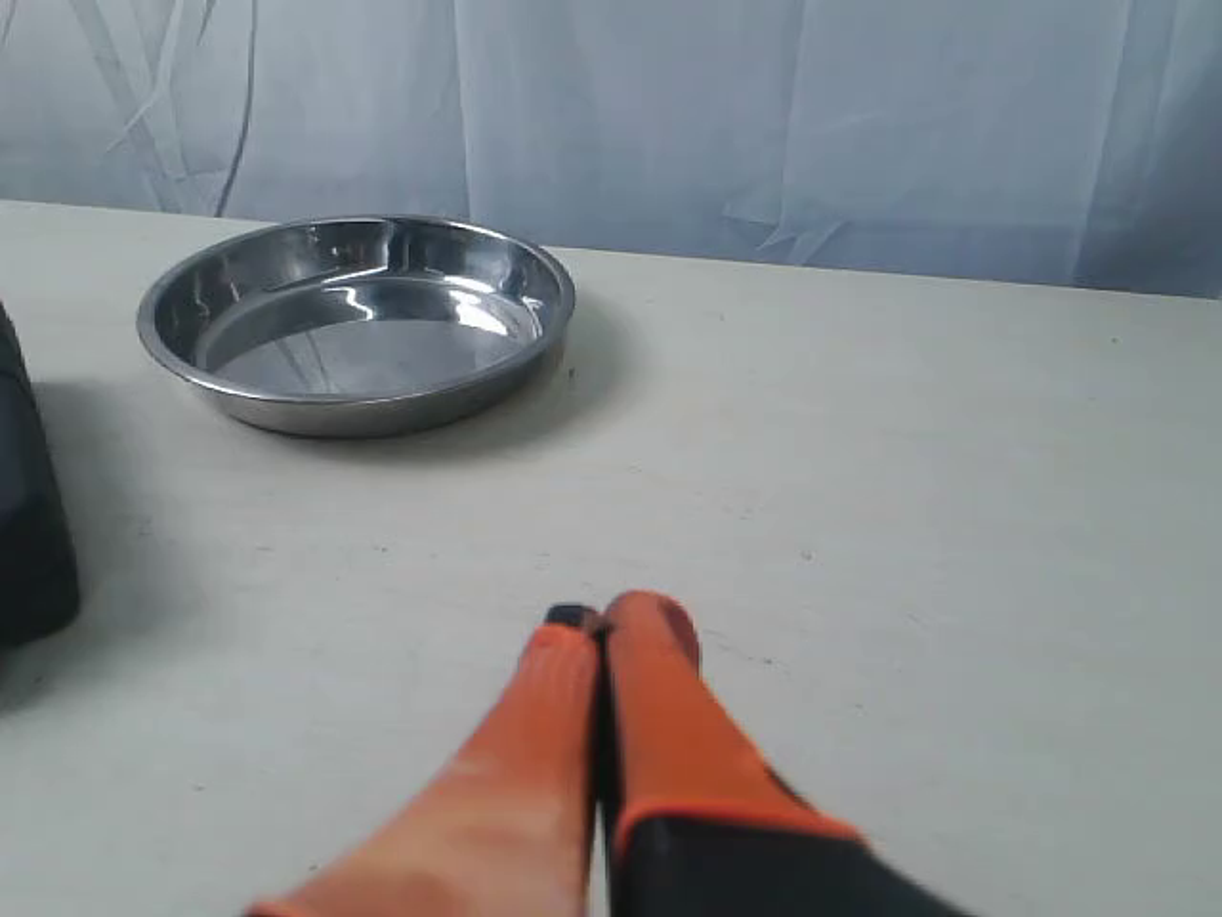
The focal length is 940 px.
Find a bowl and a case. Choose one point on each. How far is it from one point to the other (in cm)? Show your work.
Bowl: pixel (358, 318), depth ≈ 57.6 cm
Case: pixel (29, 505), depth ≈ 34.0 cm
Difference in the image plane ≈ 10.7 cm
Depth difference = 57.6 − 34.0 = 23.6 cm
Distance = √(difference in the image plane² + depth difference²) = √(10.7² + 23.6²) = 25.9 cm
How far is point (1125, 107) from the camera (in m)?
0.628
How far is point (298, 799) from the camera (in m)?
0.299
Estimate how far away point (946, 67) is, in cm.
63.5
